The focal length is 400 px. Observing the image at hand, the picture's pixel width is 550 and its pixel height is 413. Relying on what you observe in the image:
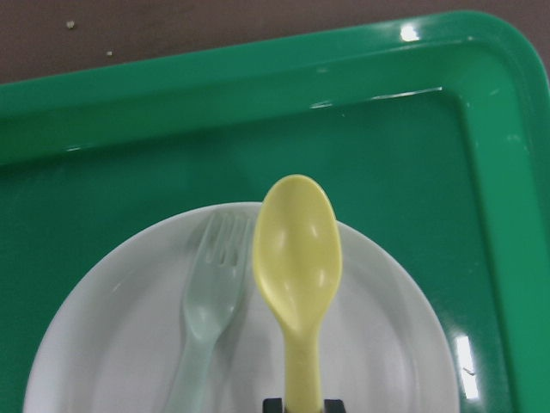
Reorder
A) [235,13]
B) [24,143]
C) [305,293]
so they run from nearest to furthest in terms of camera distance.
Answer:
[305,293], [24,143], [235,13]

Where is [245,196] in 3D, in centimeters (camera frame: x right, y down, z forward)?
(-1.5, -0.6, 20.0)

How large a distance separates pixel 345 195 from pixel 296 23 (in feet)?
0.308

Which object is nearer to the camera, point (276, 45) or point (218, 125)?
point (276, 45)

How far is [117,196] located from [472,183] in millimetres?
179

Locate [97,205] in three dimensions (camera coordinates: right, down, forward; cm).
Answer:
(-8.7, -0.1, 19.5)

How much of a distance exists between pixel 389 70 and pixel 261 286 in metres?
0.120

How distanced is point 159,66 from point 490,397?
0.735 ft

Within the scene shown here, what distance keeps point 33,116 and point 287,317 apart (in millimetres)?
135

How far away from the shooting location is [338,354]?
19.2cm

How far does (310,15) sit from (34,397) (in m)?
0.220

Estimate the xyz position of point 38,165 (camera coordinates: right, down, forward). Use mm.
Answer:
(-115, -21, 193)

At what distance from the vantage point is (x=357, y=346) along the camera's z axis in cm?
19.2

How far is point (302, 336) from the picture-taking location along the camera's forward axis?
15.1 centimetres

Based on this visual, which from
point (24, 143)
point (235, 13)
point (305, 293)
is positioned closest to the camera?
point (305, 293)

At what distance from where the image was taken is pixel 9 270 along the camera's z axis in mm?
192

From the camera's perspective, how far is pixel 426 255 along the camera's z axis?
7.98 inches

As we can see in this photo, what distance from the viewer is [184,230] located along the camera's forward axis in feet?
0.591

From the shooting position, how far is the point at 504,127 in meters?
0.192

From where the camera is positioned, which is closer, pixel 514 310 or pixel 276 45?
pixel 276 45

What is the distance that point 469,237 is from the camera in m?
0.204

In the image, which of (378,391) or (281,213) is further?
(378,391)

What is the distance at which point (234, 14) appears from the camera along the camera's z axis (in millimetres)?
207
